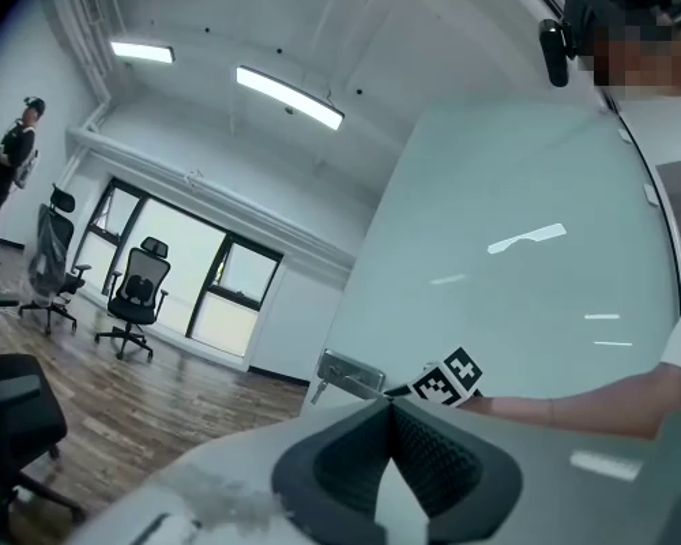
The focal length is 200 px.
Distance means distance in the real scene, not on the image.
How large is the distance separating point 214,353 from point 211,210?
1.837 m

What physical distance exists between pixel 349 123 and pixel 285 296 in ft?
7.323

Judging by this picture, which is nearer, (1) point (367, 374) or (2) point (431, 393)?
(2) point (431, 393)

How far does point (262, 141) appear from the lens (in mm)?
2698

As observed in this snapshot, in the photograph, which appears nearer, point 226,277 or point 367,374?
point 367,374

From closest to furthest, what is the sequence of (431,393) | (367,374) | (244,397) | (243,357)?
(431,393) → (367,374) → (244,397) → (243,357)

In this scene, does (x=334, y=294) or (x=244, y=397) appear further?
(x=334, y=294)

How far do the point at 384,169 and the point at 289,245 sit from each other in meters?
1.619

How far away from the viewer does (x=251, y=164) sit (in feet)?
8.669

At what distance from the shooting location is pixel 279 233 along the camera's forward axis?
270.4 cm

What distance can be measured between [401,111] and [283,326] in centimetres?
286.0

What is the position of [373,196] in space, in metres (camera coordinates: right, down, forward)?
(0.503, -1.215, 3.187)

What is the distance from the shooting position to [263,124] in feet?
8.335

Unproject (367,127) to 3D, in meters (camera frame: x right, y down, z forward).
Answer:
(0.230, -1.584, 2.013)

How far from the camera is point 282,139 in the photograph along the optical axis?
2.718 meters

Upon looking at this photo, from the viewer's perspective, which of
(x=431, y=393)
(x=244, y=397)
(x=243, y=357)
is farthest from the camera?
(x=243, y=357)

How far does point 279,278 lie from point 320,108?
6.482ft

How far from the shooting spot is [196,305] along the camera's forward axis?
2550 millimetres

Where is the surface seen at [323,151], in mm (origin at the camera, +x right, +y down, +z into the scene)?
(-273, -1636, 2662)

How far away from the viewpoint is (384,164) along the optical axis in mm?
2499

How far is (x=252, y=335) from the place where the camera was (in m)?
2.540

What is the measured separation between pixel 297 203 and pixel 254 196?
0.575 m

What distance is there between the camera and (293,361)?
266.5 centimetres
